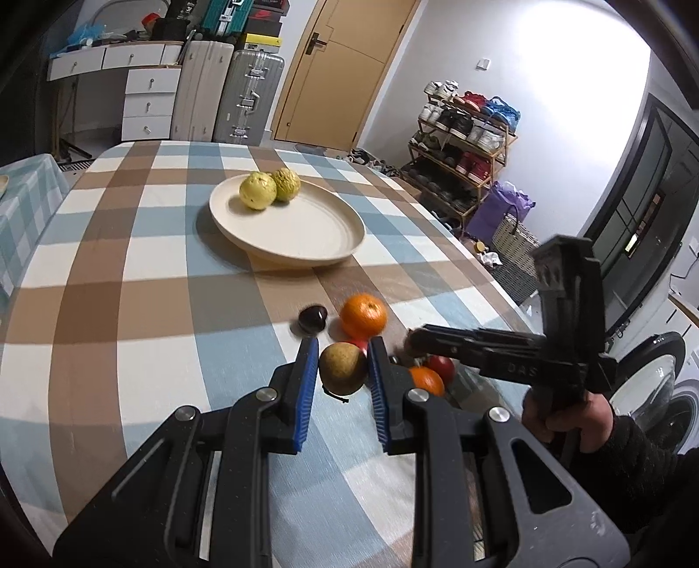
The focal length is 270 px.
Kindly provide the distance between the surface at column 180, row 95 and the surface at column 329, row 145.
2.3 m
Kindly provide the distance between the surface at column 304, row 98 and the surface at column 357, row 362.
3.5 m
Kindly provide the distance between the surface at column 507, row 253 and the surface at column 192, row 271.
1.6 m
Which is farther out, the surface at column 304, row 98 or the surface at column 180, row 95?
The surface at column 304, row 98
Estimate the camera's range to the surface at column 507, row 253.
1.4 m
